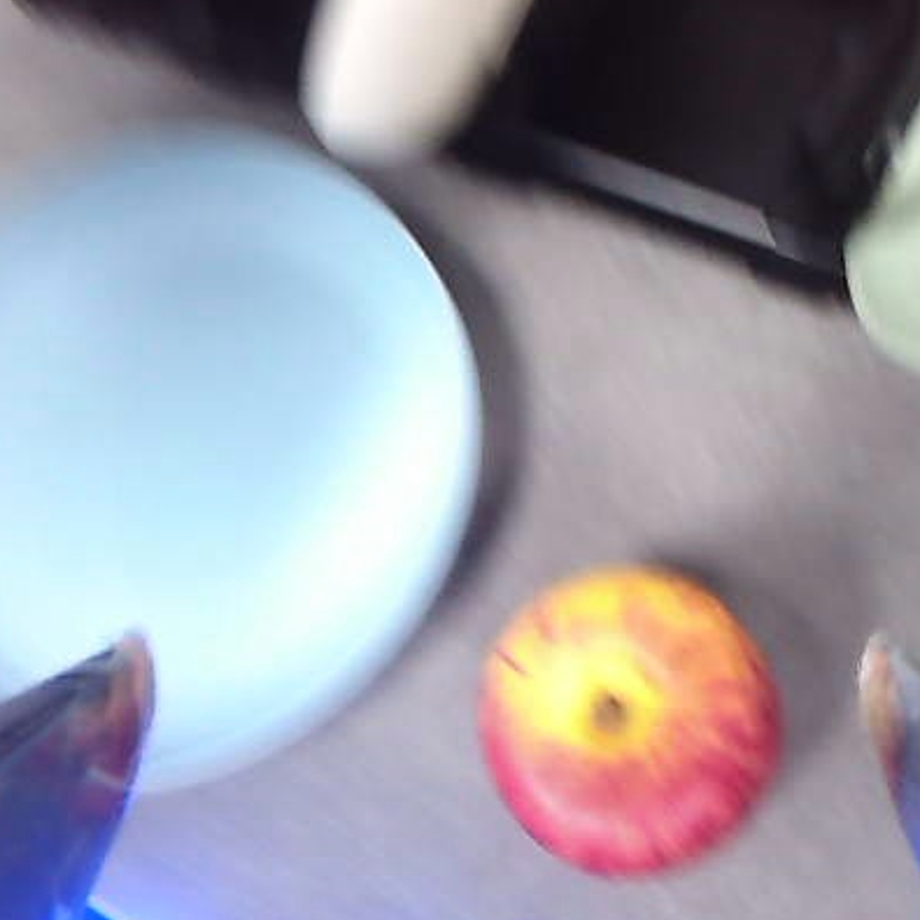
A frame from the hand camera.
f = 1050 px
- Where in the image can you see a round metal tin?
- I'd need a view that shows the round metal tin, and this one doesn't.
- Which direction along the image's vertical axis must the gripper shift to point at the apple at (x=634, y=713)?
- down
